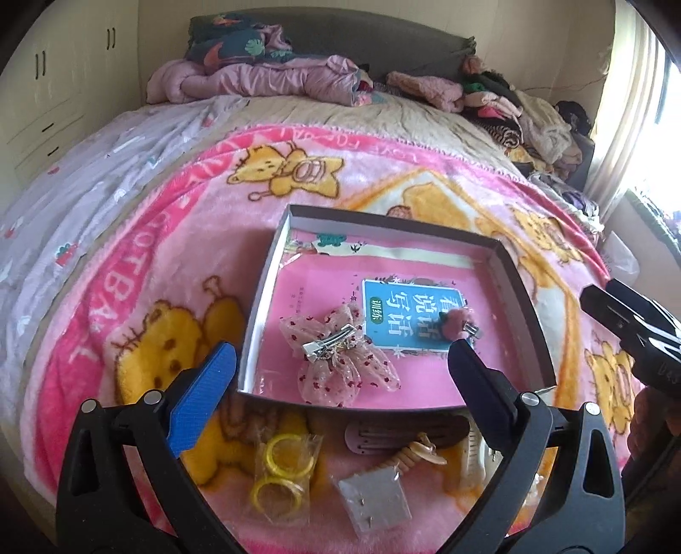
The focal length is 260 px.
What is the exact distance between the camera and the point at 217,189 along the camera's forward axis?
15.08 inches

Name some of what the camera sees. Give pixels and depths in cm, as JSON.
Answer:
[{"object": "brown snap clip", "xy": [404, 432], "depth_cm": 18.2}, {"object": "small grey card", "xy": [377, 496], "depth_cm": 13.2}, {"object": "sheer pink bow clip", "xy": [340, 353], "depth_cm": 20.0}, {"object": "shallow grey box", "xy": [525, 300], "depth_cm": 26.6}, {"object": "blanket", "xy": [127, 298], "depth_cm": 23.2}, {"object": "pink booklet", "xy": [323, 293], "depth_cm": 27.1}]

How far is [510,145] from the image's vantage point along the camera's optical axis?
1188 mm

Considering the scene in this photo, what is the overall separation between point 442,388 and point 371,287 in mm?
131

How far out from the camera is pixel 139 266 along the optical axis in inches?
10.16

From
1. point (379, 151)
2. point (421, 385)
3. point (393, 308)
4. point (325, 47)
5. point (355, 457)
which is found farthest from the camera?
point (325, 47)

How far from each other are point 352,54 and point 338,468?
2.048m

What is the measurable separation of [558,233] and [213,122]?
1027mm

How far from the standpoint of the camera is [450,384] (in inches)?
8.64

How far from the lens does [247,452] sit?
0.524 ft

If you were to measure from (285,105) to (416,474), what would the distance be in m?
1.135

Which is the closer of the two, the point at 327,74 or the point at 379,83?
the point at 327,74

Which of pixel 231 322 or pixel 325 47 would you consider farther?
pixel 325 47

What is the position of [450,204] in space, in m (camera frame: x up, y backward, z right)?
(0.126, -0.451, 0.207)

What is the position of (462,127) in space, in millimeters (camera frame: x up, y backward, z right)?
(699, -1033, 591)

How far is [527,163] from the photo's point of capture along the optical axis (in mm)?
1220

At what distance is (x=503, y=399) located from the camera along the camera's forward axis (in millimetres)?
64

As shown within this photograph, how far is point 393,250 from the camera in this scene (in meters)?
0.333
